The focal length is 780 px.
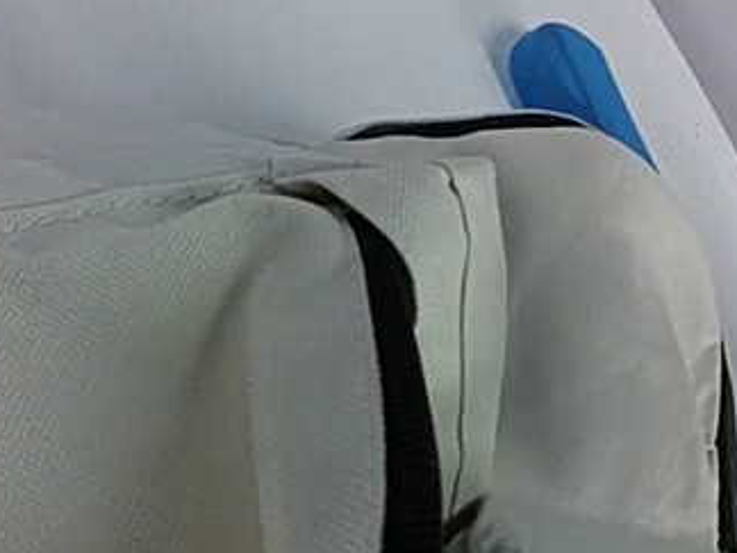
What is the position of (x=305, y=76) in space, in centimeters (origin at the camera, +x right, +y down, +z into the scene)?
(-3.1, -10.0, 37.8)

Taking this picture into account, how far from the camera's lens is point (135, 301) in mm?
182

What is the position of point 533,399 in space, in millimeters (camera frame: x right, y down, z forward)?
(43, 31, 196)

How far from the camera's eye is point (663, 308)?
0.764 feet

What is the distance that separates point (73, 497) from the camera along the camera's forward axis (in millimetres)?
164

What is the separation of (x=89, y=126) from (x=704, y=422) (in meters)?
0.259

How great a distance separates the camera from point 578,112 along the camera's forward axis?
44.6 centimetres

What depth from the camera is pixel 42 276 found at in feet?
0.596

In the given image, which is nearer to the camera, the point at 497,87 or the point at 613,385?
the point at 613,385

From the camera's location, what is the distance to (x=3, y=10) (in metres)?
0.304

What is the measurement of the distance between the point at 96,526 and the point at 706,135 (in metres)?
0.558

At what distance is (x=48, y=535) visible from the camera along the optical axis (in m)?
0.159

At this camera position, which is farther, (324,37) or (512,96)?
(512,96)

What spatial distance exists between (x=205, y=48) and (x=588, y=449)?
0.835 ft

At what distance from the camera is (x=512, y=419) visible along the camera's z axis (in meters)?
0.192

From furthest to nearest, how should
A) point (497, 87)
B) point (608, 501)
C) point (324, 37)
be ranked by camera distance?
point (497, 87)
point (324, 37)
point (608, 501)

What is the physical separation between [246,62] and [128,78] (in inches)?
2.40

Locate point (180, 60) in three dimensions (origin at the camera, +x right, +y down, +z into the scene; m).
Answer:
(-0.086, -0.101, 0.343)

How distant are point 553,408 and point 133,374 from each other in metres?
0.108

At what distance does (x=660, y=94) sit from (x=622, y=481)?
1.395 ft

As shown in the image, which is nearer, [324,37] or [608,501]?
[608,501]

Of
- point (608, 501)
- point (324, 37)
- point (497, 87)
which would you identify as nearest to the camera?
point (608, 501)

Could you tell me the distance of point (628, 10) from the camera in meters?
0.567
